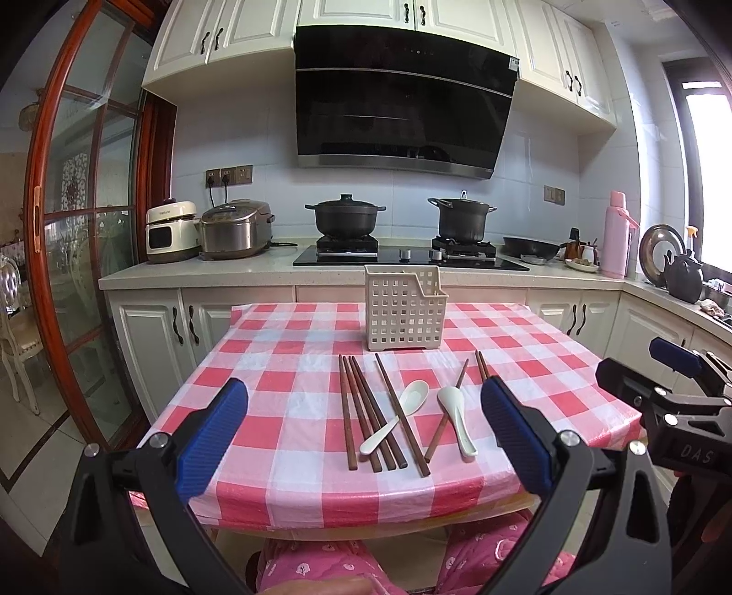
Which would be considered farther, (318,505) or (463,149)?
(463,149)

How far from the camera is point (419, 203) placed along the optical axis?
129.7 cm

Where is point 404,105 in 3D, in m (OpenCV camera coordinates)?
(0.160, -0.794, 0.937)

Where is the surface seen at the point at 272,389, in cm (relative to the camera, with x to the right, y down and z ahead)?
(-13.9, 13.2, 39.7)

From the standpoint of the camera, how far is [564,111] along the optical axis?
0.948m

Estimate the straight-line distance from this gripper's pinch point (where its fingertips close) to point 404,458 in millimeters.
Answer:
205

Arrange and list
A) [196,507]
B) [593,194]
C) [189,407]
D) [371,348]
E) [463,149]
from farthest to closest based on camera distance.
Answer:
[593,194] → [463,149] → [371,348] → [189,407] → [196,507]

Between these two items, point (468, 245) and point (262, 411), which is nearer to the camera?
point (262, 411)

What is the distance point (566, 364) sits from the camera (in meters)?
0.448

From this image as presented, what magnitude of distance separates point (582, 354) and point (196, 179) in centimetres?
167.9

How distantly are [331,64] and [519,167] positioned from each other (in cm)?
109.6

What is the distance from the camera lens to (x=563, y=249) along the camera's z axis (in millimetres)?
1298

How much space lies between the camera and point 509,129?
1188mm

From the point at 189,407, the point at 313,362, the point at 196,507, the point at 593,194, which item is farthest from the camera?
the point at 593,194

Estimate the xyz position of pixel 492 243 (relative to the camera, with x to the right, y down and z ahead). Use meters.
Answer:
(0.681, -0.310, 1.382)

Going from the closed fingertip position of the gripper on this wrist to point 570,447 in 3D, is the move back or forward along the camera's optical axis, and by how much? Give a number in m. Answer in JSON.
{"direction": "back", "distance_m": 0.071}

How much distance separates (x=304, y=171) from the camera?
1210 millimetres

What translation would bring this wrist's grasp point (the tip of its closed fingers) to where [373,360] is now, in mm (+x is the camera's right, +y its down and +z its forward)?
(15, 69, 362)

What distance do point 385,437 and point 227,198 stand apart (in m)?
1.328

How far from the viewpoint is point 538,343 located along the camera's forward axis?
53.9 centimetres

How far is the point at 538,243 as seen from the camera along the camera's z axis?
3.820 ft

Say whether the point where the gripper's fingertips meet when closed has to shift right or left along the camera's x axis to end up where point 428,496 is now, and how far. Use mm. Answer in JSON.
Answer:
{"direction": "right", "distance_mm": 65}

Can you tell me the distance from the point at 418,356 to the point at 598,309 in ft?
3.220

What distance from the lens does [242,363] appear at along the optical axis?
0.460m

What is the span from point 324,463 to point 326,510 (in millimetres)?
57

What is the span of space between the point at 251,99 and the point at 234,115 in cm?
11.8

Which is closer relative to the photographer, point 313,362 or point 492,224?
point 313,362
